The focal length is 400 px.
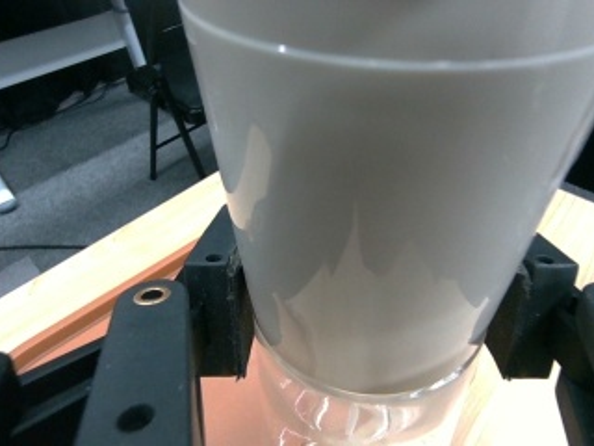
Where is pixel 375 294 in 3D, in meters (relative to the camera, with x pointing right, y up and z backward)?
(0.012, -0.011, -0.062)

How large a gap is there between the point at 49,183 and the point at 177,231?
140.6cm

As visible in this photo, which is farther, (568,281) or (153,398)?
(568,281)

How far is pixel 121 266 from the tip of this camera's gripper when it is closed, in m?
0.369

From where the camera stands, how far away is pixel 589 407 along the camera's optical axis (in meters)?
0.066

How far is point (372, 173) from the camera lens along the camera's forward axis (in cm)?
4.8

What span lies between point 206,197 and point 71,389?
426mm

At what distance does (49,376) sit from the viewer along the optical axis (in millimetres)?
70

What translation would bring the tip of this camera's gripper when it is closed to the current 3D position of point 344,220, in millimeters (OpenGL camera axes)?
(-12, 2, 57)

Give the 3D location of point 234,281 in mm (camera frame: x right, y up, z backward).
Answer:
(-12, -12, -82)

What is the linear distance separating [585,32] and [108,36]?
2177 millimetres

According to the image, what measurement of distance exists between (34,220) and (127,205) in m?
0.310

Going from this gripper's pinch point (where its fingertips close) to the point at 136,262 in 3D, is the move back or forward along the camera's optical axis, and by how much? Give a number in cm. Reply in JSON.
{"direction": "forward", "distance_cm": 31.1}

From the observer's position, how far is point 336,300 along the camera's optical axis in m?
0.065

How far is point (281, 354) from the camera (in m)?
0.085

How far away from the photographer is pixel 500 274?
64 millimetres

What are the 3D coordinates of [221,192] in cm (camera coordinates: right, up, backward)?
(-8.9, 3.7, -49.2)

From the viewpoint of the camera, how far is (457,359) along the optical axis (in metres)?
0.079

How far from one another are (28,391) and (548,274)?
9.5 centimetres

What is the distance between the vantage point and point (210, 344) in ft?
0.283

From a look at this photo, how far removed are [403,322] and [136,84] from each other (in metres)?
1.470

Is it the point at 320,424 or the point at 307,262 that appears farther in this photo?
the point at 320,424

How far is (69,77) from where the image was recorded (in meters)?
2.015

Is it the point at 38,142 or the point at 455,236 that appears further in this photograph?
the point at 38,142

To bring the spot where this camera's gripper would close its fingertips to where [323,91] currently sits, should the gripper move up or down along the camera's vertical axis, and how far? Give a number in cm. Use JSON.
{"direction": "up", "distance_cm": 1.6}

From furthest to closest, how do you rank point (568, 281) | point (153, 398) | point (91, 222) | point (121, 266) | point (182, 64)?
point (91, 222), point (182, 64), point (121, 266), point (568, 281), point (153, 398)

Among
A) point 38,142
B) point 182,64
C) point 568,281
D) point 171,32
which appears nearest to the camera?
point 568,281
